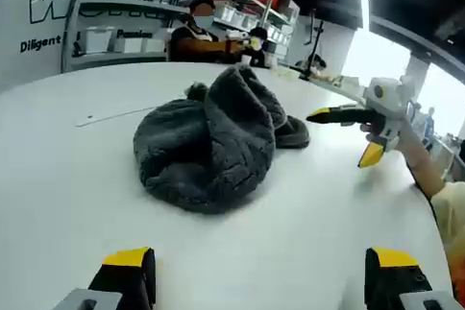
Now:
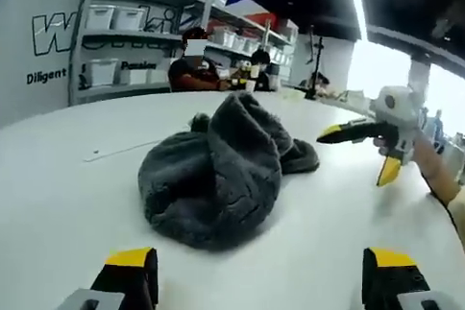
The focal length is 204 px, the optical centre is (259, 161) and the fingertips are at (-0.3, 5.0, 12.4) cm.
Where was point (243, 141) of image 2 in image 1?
[240, 112]
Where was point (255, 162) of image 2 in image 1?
[250, 133]
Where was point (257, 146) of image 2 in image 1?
[254, 117]
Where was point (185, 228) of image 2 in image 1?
[181, 193]
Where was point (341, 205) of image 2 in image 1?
[328, 183]
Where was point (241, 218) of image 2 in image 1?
[235, 185]
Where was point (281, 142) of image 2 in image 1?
[276, 116]
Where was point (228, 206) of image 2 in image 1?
[224, 171]
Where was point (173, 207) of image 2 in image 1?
[167, 171]
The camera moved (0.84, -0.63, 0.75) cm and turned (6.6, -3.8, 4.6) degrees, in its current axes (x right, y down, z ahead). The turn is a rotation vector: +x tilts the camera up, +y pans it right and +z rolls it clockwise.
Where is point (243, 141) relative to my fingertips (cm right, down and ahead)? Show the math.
In image 1: (240, 112)
Lens distortion: small
With the camera's turn undone = (240, 112) rotated by (-6.6, 3.8, -4.6) degrees = (251, 138)
Parallax in x = 251 − 243 = 8 px, too small to triangulate
Estimated depth ≈ 23.2 cm
Right of the camera = (x − centre x) × depth / focal length = (243 − 259) × 23.2 / 204 = -1.8 cm
Down from the camera = (y − centre y) × depth / focal length = (141 − 161) × 23.2 / 204 = -2.3 cm
Offset = (right, down, depth) − fingertips = (-1.8, -2.3, 23.2) − (-0.3, 5.0, 12.4) = (-1.5, -7.3, 10.8) cm
Is that point where the fingertips would close? no
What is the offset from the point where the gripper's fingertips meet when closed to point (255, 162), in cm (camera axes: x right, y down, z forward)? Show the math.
In image 1: (250, 133)
Lens distortion: small
With the camera's turn undone = (250, 133) rotated by (-6.6, 3.8, -4.6) degrees = (262, 157)
Parallax in x = 262 − 255 = 7 px, too small to triangulate
Estimated depth ≈ 21.4 cm
Right of the camera = (x − centre x) × depth / focal length = (255 − 259) × 21.4 / 204 = -0.4 cm
Down from the camera = (y − centre y) × depth / focal length = (162 − 161) × 21.4 / 204 = 0.1 cm
Offset = (right, down, depth) − fingertips = (-0.4, 0.1, 21.4) − (-0.3, 5.0, 12.4) = (-0.1, -4.9, 9.0) cm
Is that point where the fingertips would close? no
